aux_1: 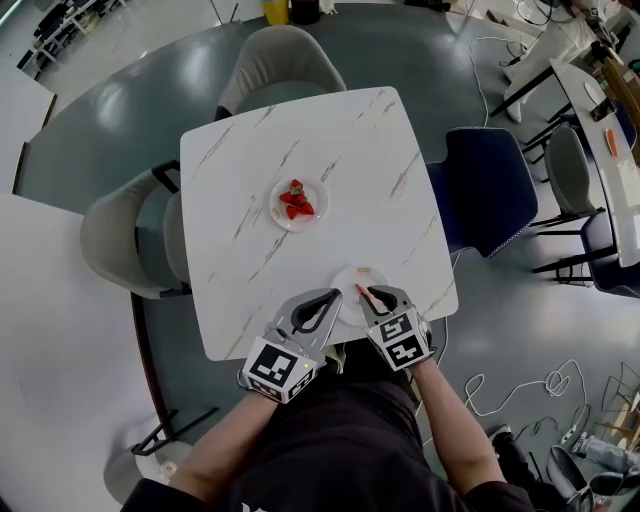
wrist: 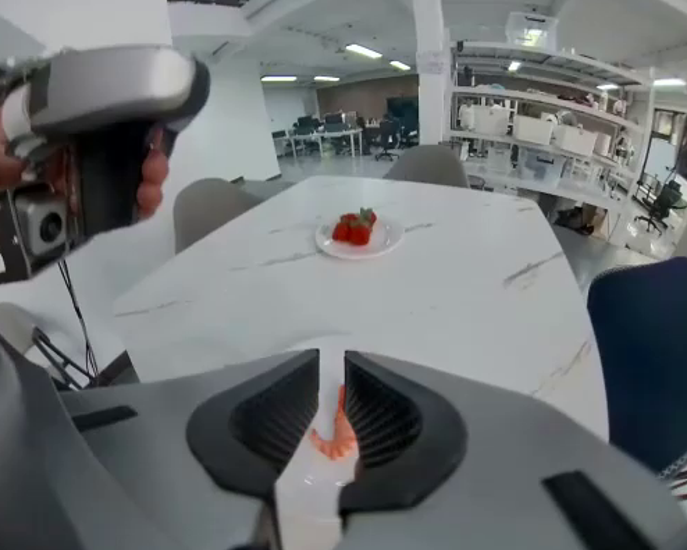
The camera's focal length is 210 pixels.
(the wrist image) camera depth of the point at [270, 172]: 4.57 meters
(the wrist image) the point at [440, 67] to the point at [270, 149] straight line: 4.19 meters
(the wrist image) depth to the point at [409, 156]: 0.80 meters
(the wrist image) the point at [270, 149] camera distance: 4.29 meters
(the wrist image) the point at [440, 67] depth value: 1.23 meters
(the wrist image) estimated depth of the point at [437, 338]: 0.21 meters
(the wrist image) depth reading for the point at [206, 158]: 3.19 meters
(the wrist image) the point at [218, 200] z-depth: 0.78 meters
